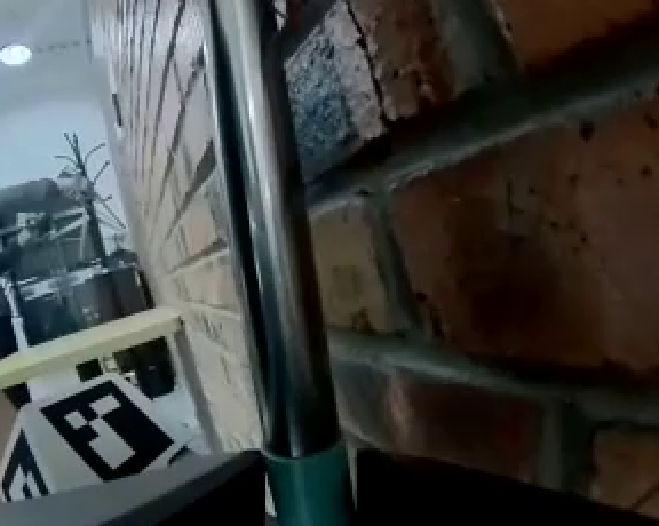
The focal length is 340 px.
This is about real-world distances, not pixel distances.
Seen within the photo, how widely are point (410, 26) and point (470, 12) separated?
18 millimetres

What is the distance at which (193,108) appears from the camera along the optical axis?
248 mm

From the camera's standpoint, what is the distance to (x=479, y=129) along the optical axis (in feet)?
0.234

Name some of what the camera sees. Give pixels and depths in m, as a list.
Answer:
- pole (261, 165): 0.083 m

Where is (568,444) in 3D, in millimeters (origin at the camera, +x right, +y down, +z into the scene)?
(58, 42, 67)

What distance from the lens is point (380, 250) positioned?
11.0 centimetres

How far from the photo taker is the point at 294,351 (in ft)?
0.286

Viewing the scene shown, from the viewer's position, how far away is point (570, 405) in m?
0.066

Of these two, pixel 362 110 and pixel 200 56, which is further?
pixel 200 56

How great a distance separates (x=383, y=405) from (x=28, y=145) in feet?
18.041

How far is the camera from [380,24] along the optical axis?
0.274ft

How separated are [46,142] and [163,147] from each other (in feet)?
16.606

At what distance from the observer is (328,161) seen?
122mm

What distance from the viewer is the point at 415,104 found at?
84 mm

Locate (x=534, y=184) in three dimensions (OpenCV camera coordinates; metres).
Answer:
(0.041, -0.016, 0.064)

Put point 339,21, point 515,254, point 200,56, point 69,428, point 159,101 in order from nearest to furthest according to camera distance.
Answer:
point 515,254
point 339,21
point 69,428
point 200,56
point 159,101

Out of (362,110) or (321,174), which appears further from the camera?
(321,174)

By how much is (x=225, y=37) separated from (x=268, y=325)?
77mm
